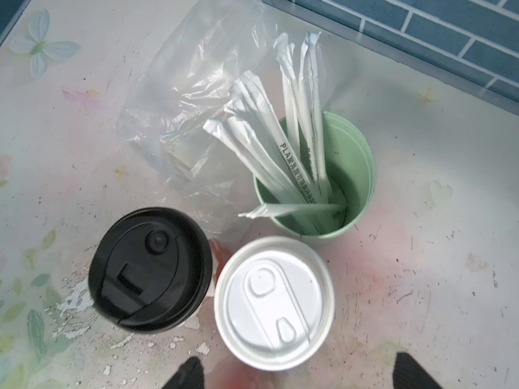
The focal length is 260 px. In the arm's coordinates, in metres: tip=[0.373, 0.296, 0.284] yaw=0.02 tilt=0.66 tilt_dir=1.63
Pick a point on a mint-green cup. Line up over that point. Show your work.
Mint-green cup: at (355, 164)
Where the gripper would land: (296, 321)
Offset right in the image ≈ 0.060 m
Offset up in the image ≈ 0.137 m
Image right, in the arm's axes = (cos(yaw), sin(yaw)) = (cos(0.02), sin(0.02)) = (1.000, 0.020)
Image up, in the arm's axes = (-sin(yaw), cos(yaw)) = (-0.020, 1.000)
Move = offset right · image right + offset up · image up = 0.060 · (1.000, 0.020) + 0.137 · (-0.020, 1.000) = (0.057, 0.138) m
Goal = tip + move = (0.373, 0.296) + (0.057, 0.138) = (0.430, 0.434) m
Distance to move = √(0.057² + 0.138²) = 0.149 m
Already lined up (within 0.02 m)? 0.149 ≥ 0.02, so no
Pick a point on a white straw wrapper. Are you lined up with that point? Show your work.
White straw wrapper: at (285, 146)
Where the gripper would land: (296, 321)
Offset right in the image ≈ -0.011 m
Offset up in the image ≈ 0.131 m
Image right, in the arm's axes = (cos(yaw), sin(yaw)) = (cos(0.02), sin(0.02)) = (1.000, 0.020)
Image up, in the arm's axes = (-sin(yaw), cos(yaw)) = (-0.020, 1.000)
Move = offset right · image right + offset up · image up = -0.011 · (1.000, 0.020) + 0.131 · (-0.020, 1.000) = (-0.014, 0.131) m
Goal = tip + move = (0.373, 0.296) + (-0.014, 0.131) = (0.359, 0.427) m
Distance to move = √((-0.014)² + 0.131²) = 0.132 m
Lined up (within 0.02 m)? 0.132 ≥ 0.02, so no
